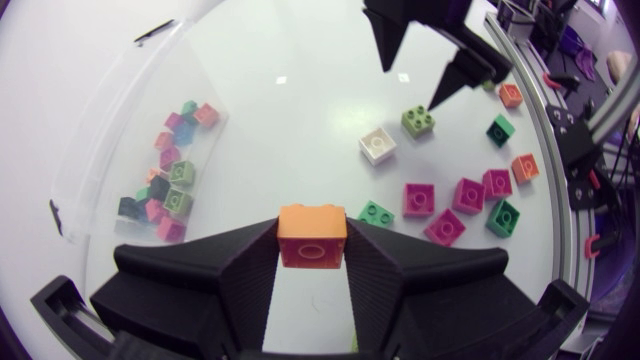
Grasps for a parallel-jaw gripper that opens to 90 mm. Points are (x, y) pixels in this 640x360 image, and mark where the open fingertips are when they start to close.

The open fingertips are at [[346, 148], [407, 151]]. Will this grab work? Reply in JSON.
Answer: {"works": true}

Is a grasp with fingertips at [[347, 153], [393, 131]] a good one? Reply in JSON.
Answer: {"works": true}

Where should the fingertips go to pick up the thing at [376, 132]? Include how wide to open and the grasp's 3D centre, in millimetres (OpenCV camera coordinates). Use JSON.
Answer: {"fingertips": [[357, 161], [394, 138]], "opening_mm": 55, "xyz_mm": [78, -16, 259]}

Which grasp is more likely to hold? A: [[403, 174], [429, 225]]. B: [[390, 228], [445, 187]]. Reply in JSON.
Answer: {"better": "B", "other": "blocked"}

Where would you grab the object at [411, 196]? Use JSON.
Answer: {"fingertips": [[387, 201], [443, 196]]}

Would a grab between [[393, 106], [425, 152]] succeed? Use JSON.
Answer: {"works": true}

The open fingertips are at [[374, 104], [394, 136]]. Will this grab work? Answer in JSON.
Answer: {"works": false, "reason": "misses"}

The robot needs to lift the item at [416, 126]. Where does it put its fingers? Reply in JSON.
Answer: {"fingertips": [[405, 108], [427, 142]]}

